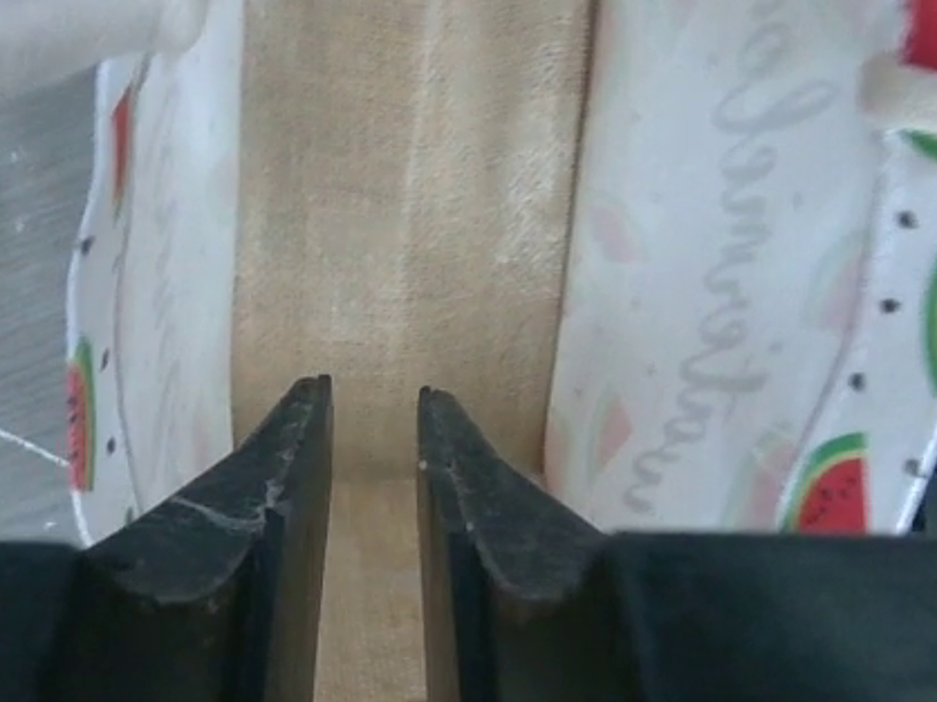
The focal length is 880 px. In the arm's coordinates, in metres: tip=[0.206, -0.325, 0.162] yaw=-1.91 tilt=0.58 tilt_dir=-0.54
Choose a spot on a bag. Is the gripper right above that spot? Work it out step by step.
Bag: pixel (509, 102)
Spot straight below the gripper: (318, 212)
Offset right in the image ≈ 0.062 m
Offset up in the image ≈ 0.036 m
Image right, in the arm's axes = (cos(yaw), sin(yaw)) = (cos(-1.91), sin(-1.91)) = (-0.333, -0.943)
Image up, in the arm's axes = (-sin(yaw), cos(yaw)) = (0.943, -0.333)
Move = offset right × image right + offset up × image up = 0.062 × (-0.333, -0.943) + 0.036 × (0.943, -0.333) = (0.013, -0.070) m
New position = tip + move = (0.206, -0.325) + (0.013, -0.070) = (0.219, -0.395) m
Distance to move = √(0.013² + (-0.070)²) = 0.071 m
Lined up (within 0.02 m)? 0.071 ≥ 0.02, so no
